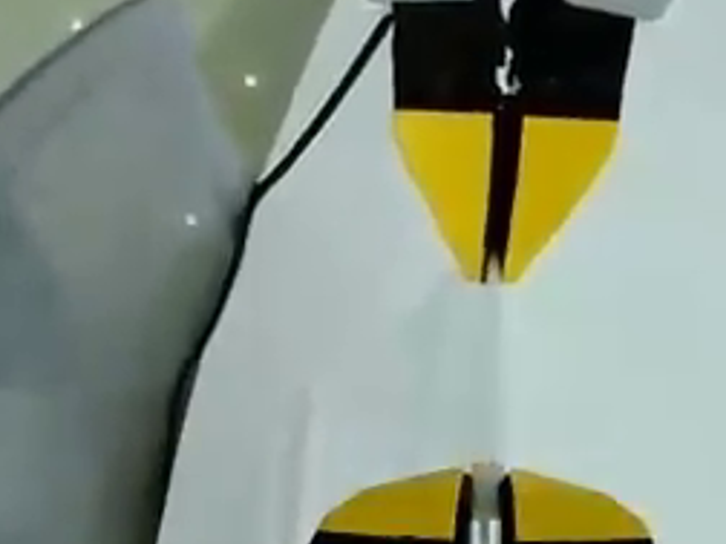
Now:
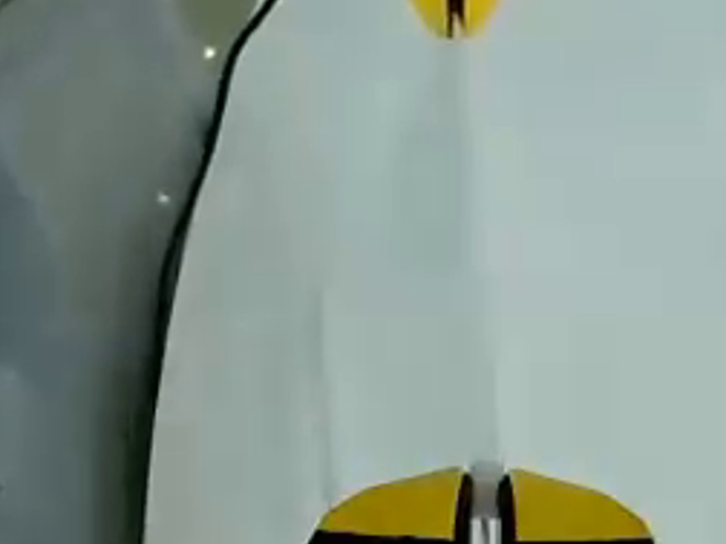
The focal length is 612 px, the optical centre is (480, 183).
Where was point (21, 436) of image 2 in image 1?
[25, 525]
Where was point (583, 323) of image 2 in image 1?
[607, 449]
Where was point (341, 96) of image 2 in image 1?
[381, 188]
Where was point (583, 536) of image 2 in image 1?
on the gripper
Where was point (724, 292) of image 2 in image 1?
out of view
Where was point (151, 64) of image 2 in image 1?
[184, 141]
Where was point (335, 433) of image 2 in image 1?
out of view
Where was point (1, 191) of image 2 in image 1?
[15, 276]
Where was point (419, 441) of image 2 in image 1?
out of view
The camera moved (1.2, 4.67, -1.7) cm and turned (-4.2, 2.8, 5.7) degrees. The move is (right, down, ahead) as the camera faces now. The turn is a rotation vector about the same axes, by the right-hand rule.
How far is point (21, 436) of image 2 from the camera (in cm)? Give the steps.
In image 1: (25, 525)
Lens distortion: too large to triangulate
Depth ≈ 20.9 cm
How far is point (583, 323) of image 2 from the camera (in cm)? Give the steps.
In image 1: (607, 449)
Lens distortion: too large to triangulate
Depth ≈ 42.5 cm
